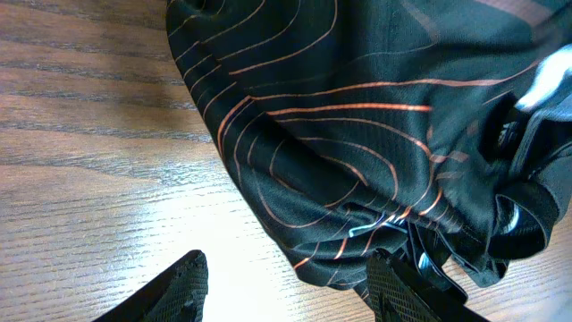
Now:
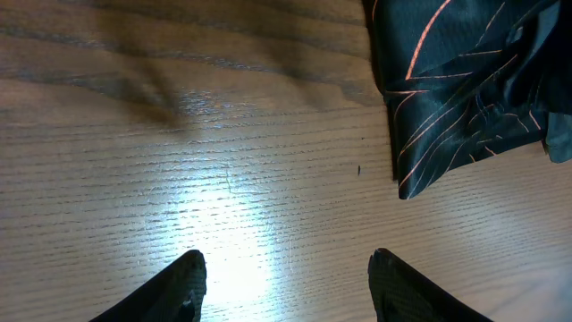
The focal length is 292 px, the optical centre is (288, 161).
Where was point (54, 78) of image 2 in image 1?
[56, 160]
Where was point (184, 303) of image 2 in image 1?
on the gripper
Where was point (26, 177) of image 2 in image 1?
[23, 249]
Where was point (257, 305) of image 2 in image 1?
out of view
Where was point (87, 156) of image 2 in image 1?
[81, 226]
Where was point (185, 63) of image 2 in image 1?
[172, 140]
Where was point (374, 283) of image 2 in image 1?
on the gripper
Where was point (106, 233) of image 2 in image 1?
[97, 297]
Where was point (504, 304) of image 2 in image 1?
out of view
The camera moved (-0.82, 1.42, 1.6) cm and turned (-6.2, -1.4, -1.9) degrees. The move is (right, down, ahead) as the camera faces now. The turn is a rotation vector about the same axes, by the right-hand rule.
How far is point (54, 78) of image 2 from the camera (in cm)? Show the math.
Same point in image 1: (56, 160)
Lens distortion: small
With the camera's turn undone = (56, 160) rotated by (6.2, 1.4, 1.9) degrees = (66, 121)
Shift in y = 121 - 78 = 43 px
Pixels from centre = 121 - 161 = -40 px
Depth = (focal length · move down - pixels from centre · move ahead) / shift = (292 · 1.42 - (-40) · 1.6) / 43 = (414.64 - (-64)) / 43 = 478.64 / 43 = 11.1 cm
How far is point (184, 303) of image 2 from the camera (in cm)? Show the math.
Same point in image 1: it moves with the camera, so can't triangulate
Depth by eye ≈ 7.8 cm
